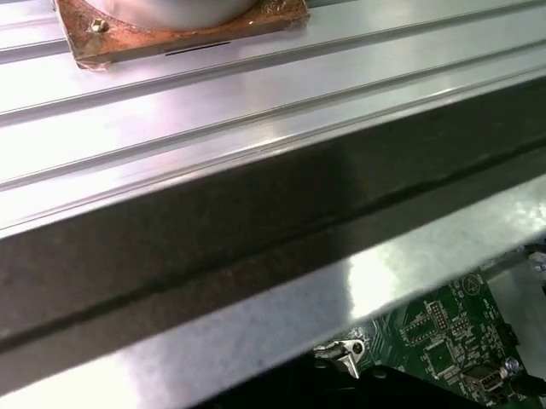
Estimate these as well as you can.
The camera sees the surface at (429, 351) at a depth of 191 millimetres.
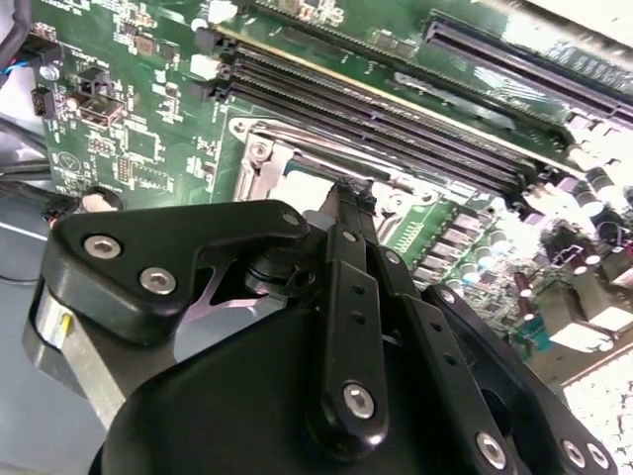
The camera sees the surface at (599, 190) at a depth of 165 millimetres.
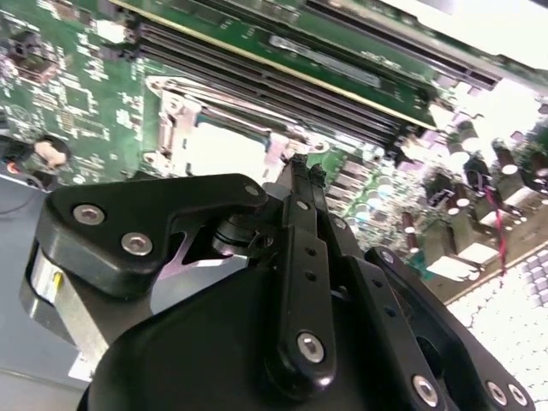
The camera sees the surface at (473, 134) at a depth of 163 millimetres.
